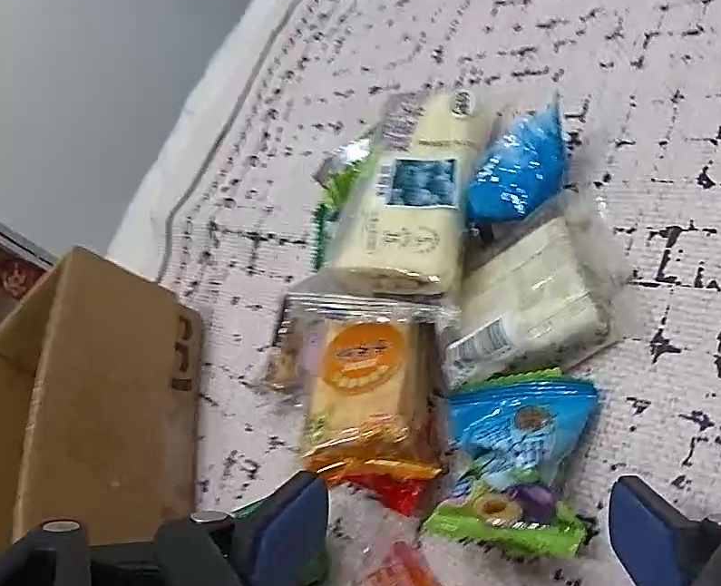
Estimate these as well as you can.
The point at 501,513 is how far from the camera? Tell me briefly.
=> Somewhere near 180 millimetres.
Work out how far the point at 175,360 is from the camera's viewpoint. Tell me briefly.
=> Maybe 365 millimetres.
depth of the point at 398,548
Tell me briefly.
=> It's about 217 millimetres away.
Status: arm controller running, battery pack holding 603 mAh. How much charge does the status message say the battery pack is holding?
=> The battery pack is holding 603 mAh.
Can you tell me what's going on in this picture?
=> A gripper's dark fingers reach toward a pile of colourful wrapped snacks on a pale, dark-flecked cloth, with a brown cardboard box at the left.
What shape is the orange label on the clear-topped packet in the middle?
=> The orange label is round.
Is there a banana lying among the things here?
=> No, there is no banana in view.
